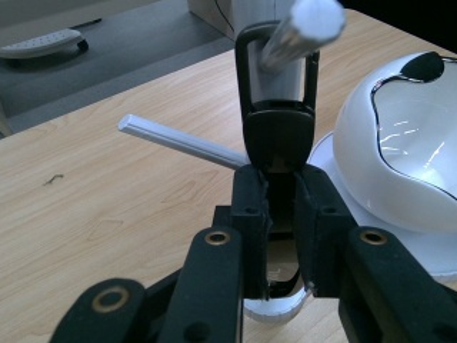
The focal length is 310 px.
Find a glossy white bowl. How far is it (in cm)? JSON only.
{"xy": [433, 132], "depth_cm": 26.8}
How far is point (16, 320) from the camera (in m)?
0.224
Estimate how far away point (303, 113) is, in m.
0.091
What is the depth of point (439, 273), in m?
0.223
